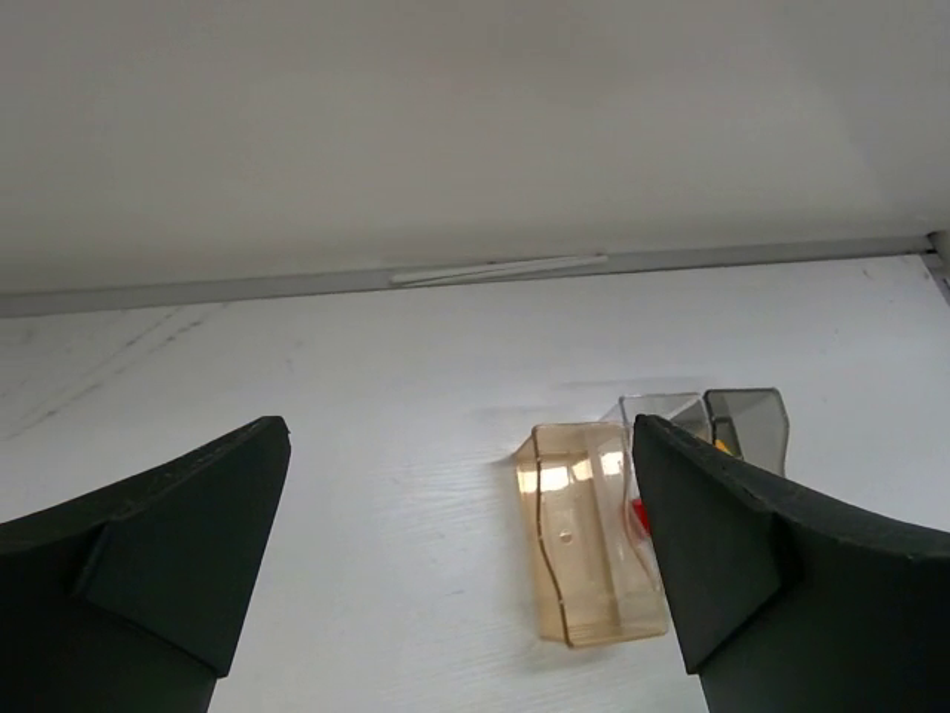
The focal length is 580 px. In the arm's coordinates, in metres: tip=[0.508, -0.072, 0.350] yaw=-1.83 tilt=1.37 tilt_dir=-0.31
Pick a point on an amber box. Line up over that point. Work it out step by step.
Amber box: at (587, 550)
Where the gripper would land: (365, 583)
Offset right in the image: about 0.181 m
Offset up in the image: about 0.031 m
Image right, in the arm's axes = (cos(yaw), sin(yaw)) = (cos(-1.83), sin(-1.83)) = (-0.256, -0.967)
Image up, in the arm's axes = (-sin(yaw), cos(yaw)) = (0.967, -0.256)
Move = offset right * image right + offset up * image up = 0.181 * (-0.256, -0.967) + 0.031 * (0.967, -0.256) = (-0.016, -0.183) m
New position = tip + move = (0.508, -0.072) + (-0.016, -0.183) = (0.492, -0.255) m
Length of the move = sqrt((-0.016)^2 + (-0.183)^2) = 0.184 m
Lined up to begin with (within 0.02 m)? 0.184 >= 0.02, so no
